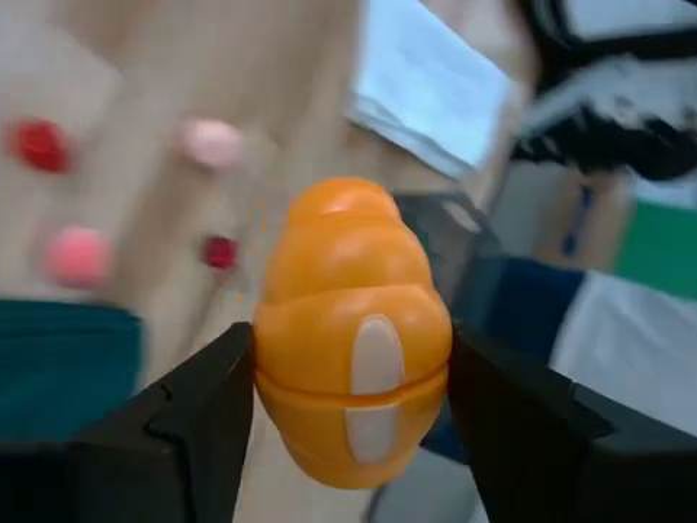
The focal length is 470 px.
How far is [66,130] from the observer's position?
23.8 centimetres

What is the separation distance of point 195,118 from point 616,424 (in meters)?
0.287

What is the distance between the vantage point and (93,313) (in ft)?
0.836

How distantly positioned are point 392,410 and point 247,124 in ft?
0.906

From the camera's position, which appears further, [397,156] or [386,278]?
[397,156]

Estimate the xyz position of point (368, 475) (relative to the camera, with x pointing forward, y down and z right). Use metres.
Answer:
(0.098, 0.045, 0.004)

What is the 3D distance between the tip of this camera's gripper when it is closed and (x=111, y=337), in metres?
0.208

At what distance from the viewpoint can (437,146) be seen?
482 mm

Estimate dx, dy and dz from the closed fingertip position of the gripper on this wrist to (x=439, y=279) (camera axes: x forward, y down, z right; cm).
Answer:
(42.4, 0.0, 9.8)

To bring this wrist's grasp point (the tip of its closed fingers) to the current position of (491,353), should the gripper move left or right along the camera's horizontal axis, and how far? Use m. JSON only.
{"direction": "right", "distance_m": 0.024}

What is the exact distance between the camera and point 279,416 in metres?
0.096

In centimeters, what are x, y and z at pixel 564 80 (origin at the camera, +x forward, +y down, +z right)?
(65.8, -24.5, 29.1)

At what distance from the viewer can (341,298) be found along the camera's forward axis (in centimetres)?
8.9

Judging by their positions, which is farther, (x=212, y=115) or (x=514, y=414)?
(x=212, y=115)

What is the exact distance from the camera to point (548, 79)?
674mm

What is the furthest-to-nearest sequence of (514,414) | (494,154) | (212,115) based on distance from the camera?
(494,154)
(212,115)
(514,414)

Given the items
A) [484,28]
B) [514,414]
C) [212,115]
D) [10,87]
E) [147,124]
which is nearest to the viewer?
[514,414]

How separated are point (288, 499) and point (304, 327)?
15.63 inches

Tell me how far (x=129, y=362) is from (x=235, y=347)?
222 mm

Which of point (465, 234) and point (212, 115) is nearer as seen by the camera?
point (212, 115)

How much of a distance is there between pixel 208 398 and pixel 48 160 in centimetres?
21.3

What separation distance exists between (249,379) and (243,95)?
27.0 centimetres

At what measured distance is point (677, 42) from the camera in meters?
0.570

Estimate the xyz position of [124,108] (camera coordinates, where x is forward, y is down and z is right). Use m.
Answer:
(0.259, -0.087, -0.128)

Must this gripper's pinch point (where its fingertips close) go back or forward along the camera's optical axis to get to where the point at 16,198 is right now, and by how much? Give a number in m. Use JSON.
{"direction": "forward", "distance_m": 0.116}

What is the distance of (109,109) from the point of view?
0.253 metres

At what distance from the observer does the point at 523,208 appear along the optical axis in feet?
8.135
